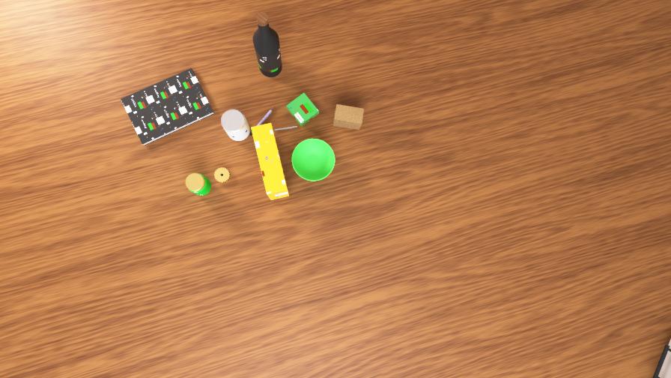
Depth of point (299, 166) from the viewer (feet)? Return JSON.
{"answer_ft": 4.4}
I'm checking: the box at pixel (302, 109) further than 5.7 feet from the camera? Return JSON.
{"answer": false}
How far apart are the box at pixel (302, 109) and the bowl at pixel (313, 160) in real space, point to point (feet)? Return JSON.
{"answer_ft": 0.5}
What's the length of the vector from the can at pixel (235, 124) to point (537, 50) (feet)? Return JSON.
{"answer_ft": 3.6}
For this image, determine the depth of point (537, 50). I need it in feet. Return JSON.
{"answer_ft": 4.8}
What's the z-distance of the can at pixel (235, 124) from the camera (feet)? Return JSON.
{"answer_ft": 4.0}
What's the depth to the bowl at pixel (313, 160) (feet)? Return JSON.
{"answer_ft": 4.4}
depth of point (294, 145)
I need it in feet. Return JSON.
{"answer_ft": 4.4}
